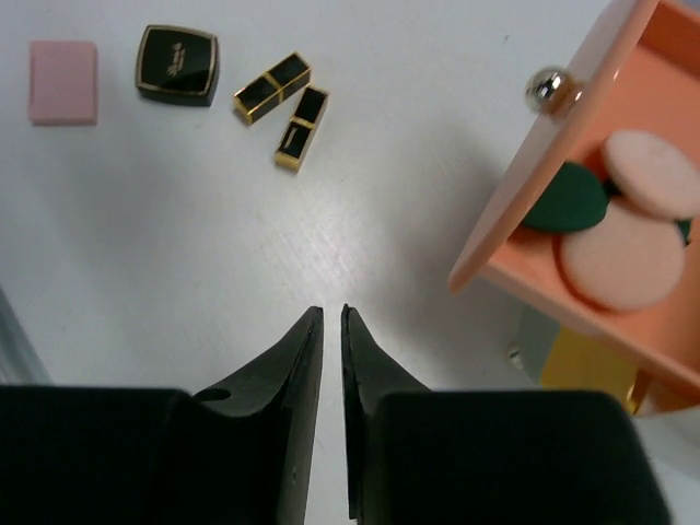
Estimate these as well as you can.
1. How far does the pink square lie from the point of view of this shot in millimetres? Tell me briefly.
In camera coordinates, the pink square has a depth of 371 mm.
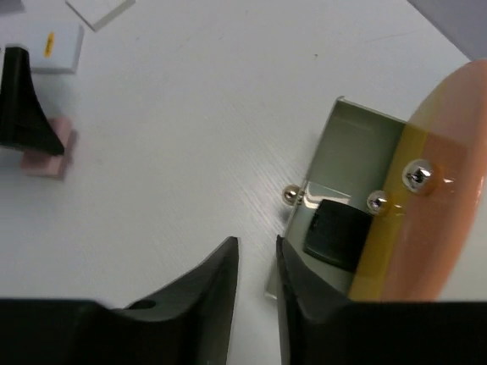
2. How far does the pink square at (36, 164) lie from the point of view of this shot in millimetres? Tell me briefly.
In camera coordinates, the pink square at (36, 164) has a depth of 404 mm.
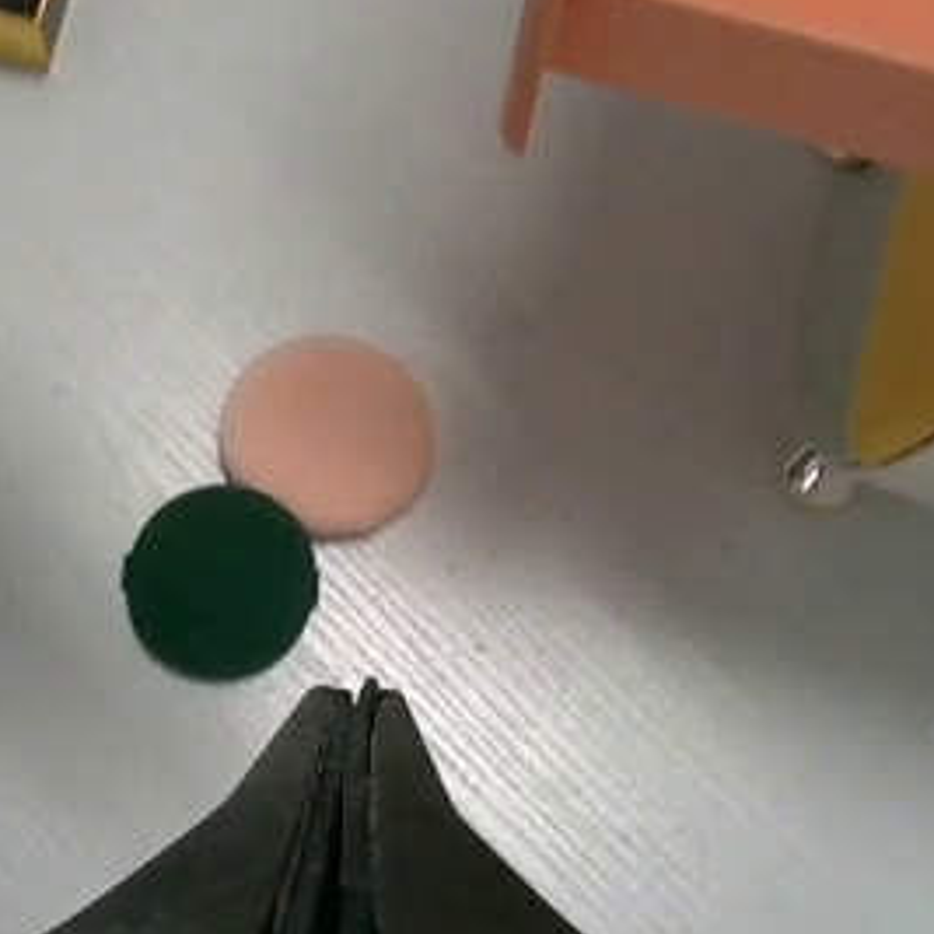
3. How far does the green disc at (222, 575) lie from the point of view of this shot in millimetres? Tell me briefly.
In camera coordinates, the green disc at (222, 575) has a depth of 377 mm.
